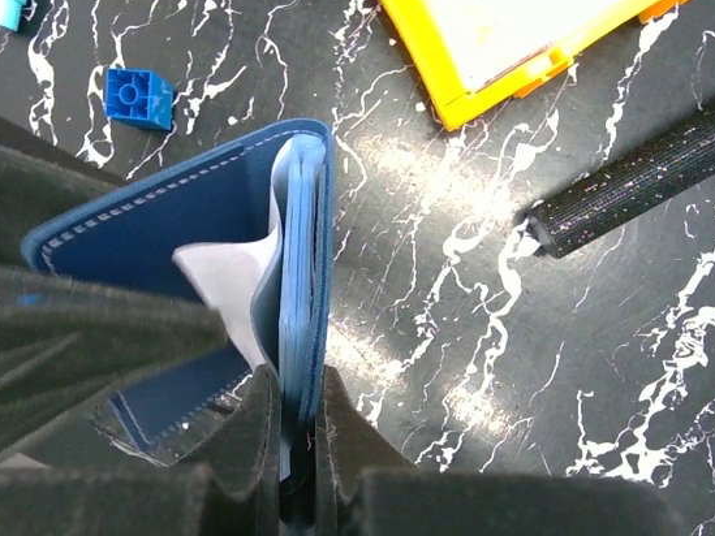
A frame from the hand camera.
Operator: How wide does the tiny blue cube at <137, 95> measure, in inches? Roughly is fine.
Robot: approximately 2 inches
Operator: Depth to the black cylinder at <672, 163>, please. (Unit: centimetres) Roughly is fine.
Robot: approximately 31 centimetres
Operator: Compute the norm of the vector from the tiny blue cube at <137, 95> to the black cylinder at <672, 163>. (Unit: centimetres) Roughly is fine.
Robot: approximately 35 centimetres
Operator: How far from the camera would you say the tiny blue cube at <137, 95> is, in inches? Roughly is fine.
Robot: approximately 14 inches
